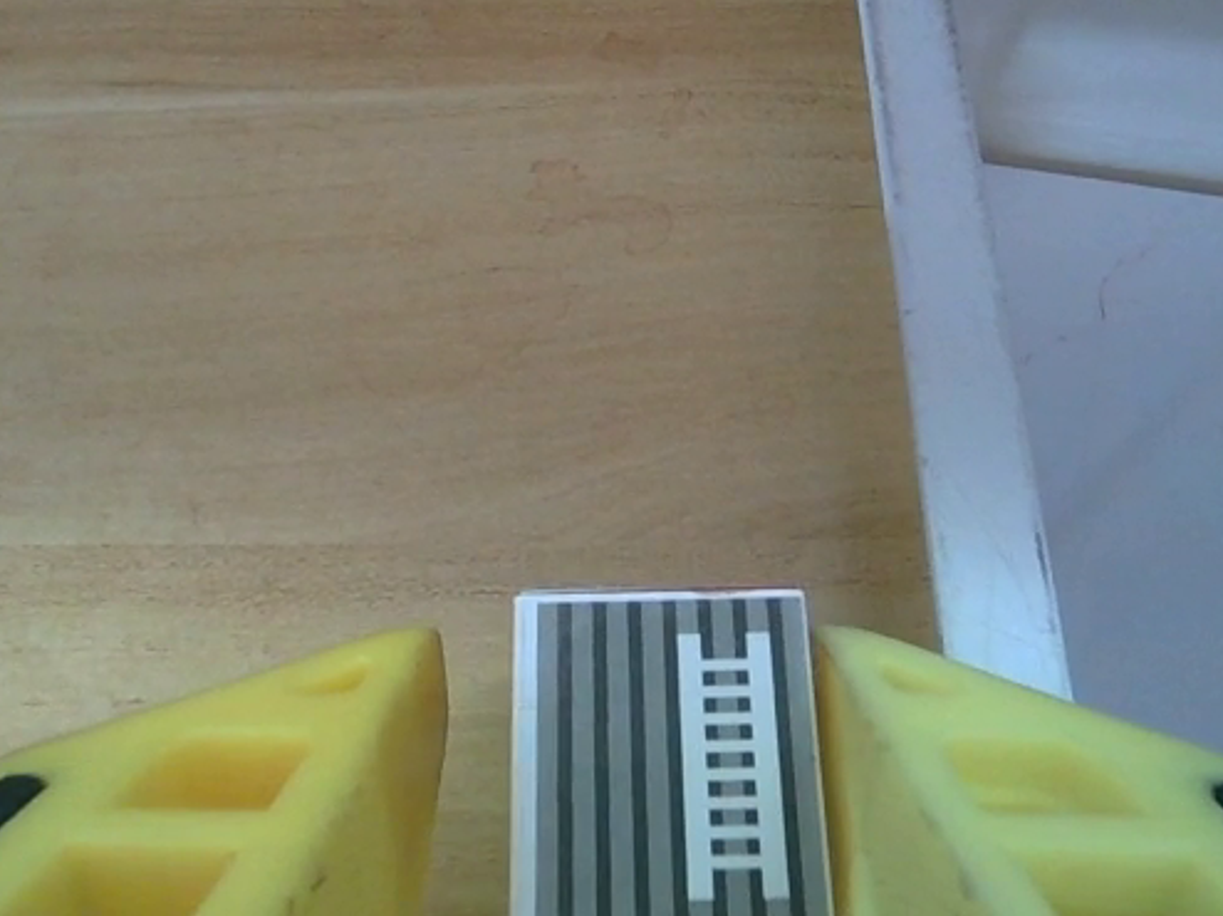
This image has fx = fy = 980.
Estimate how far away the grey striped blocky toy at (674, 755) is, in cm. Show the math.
Real span ≈ 2.5 cm
Endpoints: (513, 755), (818, 755)
Span in pixels = 818 - 513 = 305 px
Depth = focal length × real span / span in pixels = 980 × 2.5 / 305 = 8.0 cm
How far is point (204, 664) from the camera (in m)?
0.119
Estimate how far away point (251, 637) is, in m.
0.120
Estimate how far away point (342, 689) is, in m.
0.078
